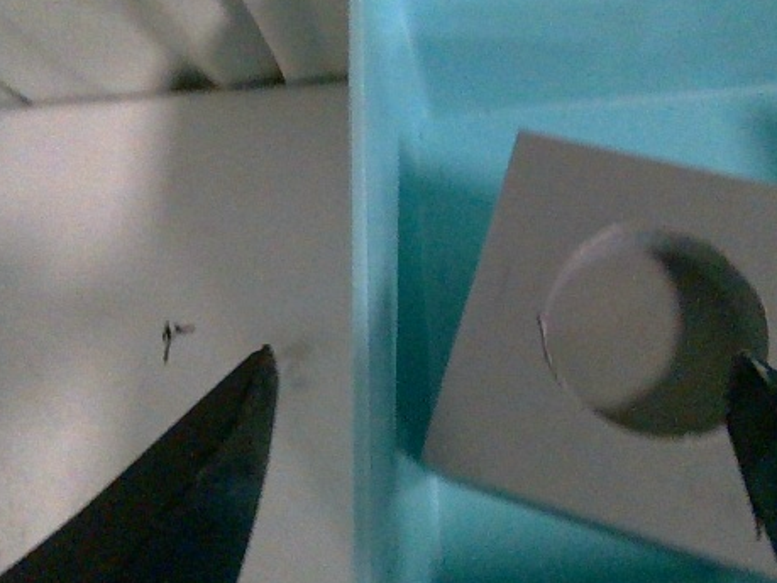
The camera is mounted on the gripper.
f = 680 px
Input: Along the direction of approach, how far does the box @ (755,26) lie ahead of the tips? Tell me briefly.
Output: Looking down the gripper's axis, the fingertips are behind the box @ (755,26) by 16.9 cm.
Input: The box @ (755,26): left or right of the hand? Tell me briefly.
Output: With the gripper as reference, the box @ (755,26) sits to the right.
